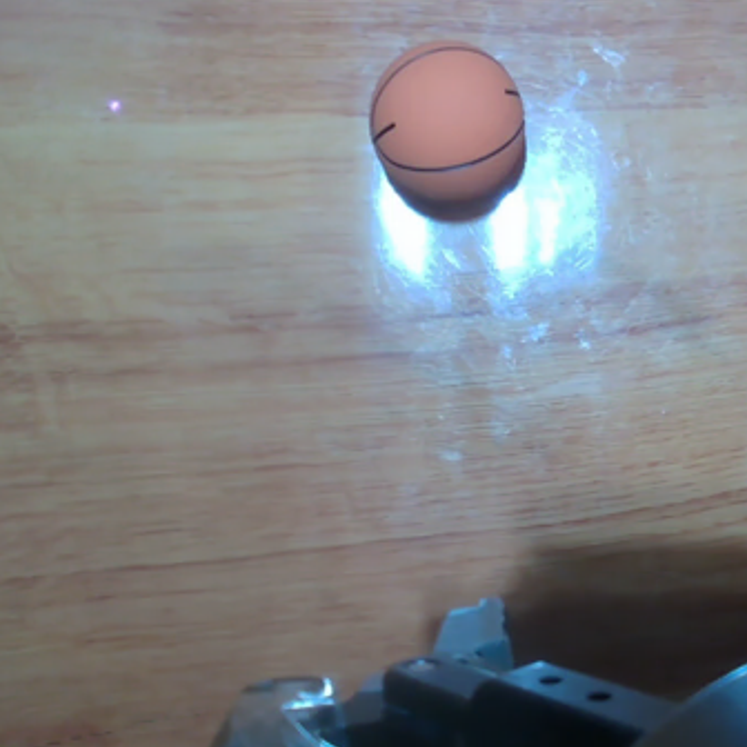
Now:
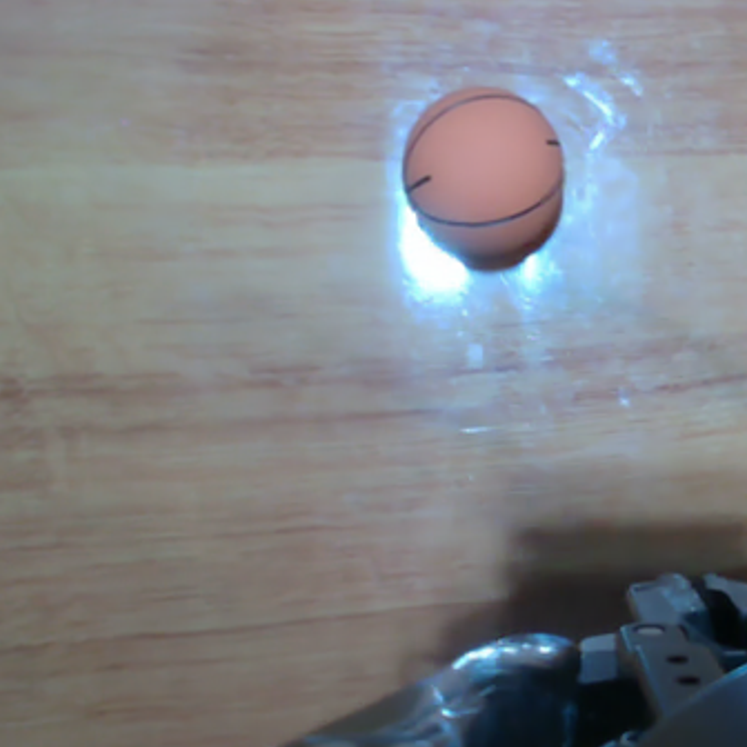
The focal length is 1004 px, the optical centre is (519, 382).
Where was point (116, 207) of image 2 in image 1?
[101, 162]
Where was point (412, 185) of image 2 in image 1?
[378, 134]
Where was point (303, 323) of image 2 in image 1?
[279, 271]
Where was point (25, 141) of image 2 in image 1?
[15, 100]
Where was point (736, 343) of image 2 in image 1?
[691, 287]
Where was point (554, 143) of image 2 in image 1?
[513, 93]
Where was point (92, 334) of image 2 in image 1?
[79, 283]
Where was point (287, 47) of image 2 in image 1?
[263, 9]
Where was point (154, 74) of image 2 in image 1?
[136, 35]
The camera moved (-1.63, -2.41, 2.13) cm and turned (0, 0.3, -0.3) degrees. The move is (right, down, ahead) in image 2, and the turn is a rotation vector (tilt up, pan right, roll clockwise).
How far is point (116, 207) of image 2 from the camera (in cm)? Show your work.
Match in image 1: (101, 162)
Lens distortion: small
With the camera's turn undone = (101, 162) rotated by (0, -0.3, 0.3) degrees = (96, 159)
Parallax in y = 159 - 207 = -48 px
Pixels from centre = 159 - 382 = -223 px
Depth = (focal length * move down - pixels from centre * move ahead) / parallax = (1004 * (-2.41) - (-223) * 2.13) / (-48) = (-2419.64 - (-474.99)) / (-48) = -1944.65 / (-48) = 40.5 cm
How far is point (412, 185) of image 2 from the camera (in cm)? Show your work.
Match in image 1: (378, 134)
Lens distortion: small
With the camera's turn undone = (378, 134) rotated by (0, -0.3, 0.3) degrees = (374, 133)
Parallax in y = 133 - 185 = -52 px
Pixels from centre = 133 - 382 = -249 px
Depth = (focal length * move down - pixels from centre * move ahead) / parallax = (1004 * (-2.41) - (-249) * 2.13) / (-52) = (-2419.64 - (-530.37)) / (-52) = -1889.27 / (-52) = 36.3 cm
